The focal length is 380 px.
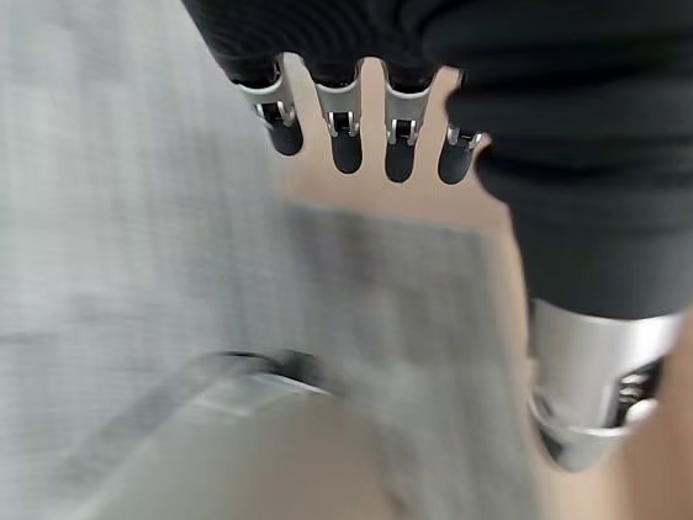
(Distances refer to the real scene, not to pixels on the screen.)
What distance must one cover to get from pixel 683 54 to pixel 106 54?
76.9cm

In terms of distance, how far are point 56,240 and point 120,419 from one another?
268mm

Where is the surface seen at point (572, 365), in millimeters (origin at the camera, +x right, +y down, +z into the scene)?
(50, 23, 82)

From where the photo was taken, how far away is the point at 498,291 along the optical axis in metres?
0.73

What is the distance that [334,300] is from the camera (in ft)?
2.13

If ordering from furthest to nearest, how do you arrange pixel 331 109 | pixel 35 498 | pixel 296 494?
pixel 35 498, pixel 296 494, pixel 331 109

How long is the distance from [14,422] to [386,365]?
521 mm

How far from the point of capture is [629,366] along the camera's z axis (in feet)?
0.25

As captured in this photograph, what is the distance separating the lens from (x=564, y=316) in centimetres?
7.5

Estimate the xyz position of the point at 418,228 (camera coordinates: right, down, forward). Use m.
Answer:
(0.135, -0.060, 0.707)

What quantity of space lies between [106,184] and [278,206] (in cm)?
24.8

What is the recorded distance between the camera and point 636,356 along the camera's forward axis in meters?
0.07

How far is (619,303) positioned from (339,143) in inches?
4.86

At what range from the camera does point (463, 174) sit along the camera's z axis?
16.1 cm

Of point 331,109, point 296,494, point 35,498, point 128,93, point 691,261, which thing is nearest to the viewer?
point 691,261

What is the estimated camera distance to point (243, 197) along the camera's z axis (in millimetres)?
640

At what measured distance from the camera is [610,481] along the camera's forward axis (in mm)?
641

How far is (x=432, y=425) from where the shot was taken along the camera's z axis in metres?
0.65

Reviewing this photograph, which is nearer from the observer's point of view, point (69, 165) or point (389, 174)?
point (389, 174)

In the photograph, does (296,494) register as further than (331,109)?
Yes

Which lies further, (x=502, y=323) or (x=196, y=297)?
(x=502, y=323)

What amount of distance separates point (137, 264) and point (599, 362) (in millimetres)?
626

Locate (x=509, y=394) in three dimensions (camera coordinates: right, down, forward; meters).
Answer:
(0.308, 0.254, 0.700)
